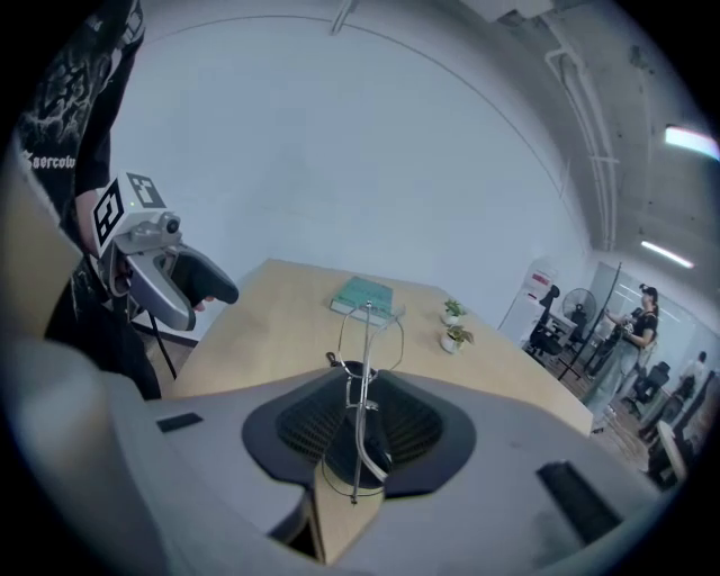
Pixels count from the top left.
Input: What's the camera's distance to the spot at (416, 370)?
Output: The depth is 331 millimeters.
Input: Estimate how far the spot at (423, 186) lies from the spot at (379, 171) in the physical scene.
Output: My estimate is 265 millimeters.
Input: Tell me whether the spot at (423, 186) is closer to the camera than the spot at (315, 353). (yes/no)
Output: No
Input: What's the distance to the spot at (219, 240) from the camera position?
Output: Roughly 703 millimeters.
